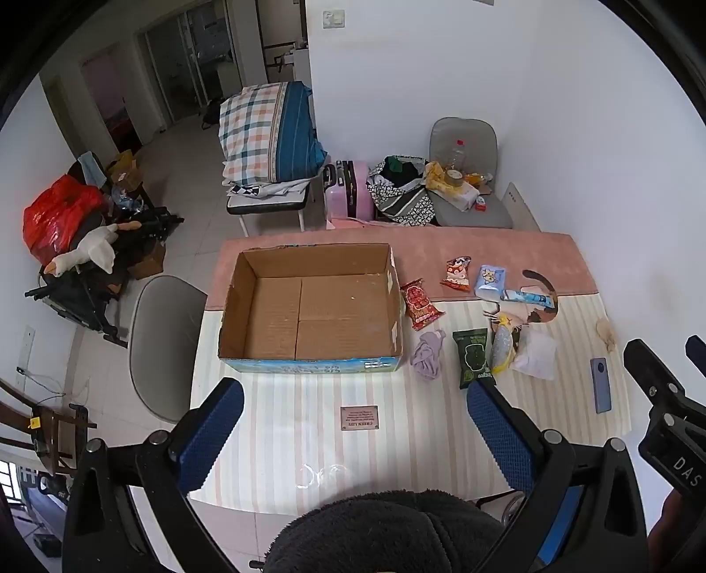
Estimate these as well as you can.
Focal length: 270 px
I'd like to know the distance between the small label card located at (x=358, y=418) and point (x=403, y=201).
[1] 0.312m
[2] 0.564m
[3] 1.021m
3
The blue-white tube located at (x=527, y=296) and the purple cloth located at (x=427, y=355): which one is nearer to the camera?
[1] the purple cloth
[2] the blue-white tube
1
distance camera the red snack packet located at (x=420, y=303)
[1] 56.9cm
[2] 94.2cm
1
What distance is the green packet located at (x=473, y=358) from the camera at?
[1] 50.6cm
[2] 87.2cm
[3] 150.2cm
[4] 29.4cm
1
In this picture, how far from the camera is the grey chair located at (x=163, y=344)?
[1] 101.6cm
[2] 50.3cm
2
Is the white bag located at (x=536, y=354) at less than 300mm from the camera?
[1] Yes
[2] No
2
